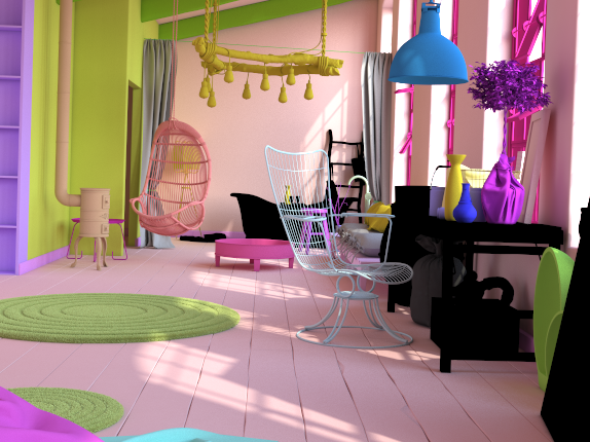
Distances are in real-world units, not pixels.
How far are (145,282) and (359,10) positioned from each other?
7157 millimetres

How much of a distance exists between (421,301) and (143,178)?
21.0 feet

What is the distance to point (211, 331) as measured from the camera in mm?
5898

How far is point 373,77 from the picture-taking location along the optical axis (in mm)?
12293

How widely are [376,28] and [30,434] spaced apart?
1226 centimetres

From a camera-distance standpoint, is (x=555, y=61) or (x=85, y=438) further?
(x=555, y=61)

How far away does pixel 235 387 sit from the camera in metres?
4.50

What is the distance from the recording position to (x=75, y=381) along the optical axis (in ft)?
14.7

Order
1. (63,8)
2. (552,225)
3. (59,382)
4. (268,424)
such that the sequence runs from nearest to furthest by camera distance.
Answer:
(268,424) → (59,382) → (552,225) → (63,8)

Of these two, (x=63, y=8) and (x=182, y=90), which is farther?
(x=182, y=90)

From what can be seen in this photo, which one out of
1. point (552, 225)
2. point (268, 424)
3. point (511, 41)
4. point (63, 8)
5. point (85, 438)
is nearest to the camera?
point (85, 438)

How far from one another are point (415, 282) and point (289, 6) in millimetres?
8242

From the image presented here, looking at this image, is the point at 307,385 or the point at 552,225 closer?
the point at 307,385

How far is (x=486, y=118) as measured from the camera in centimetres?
702

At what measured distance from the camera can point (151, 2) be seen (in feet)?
38.6

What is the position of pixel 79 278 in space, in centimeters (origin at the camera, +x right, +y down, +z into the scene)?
(-203, 54, 863)

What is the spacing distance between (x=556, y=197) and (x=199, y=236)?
29.8ft

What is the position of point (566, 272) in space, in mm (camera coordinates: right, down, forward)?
(1325, 252, 4432)

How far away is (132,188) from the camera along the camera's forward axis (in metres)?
12.2

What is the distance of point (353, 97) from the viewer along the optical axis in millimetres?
14113

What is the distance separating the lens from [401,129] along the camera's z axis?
11920mm

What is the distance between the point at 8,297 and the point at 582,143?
4.56 m

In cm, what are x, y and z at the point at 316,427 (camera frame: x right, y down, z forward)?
(9, 86, 384)
